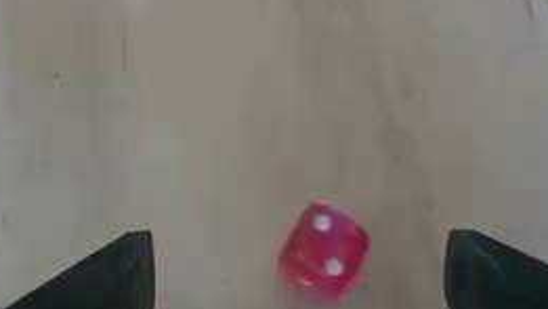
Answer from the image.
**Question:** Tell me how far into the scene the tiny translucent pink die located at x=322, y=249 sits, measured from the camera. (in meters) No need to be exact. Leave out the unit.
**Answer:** 0.13

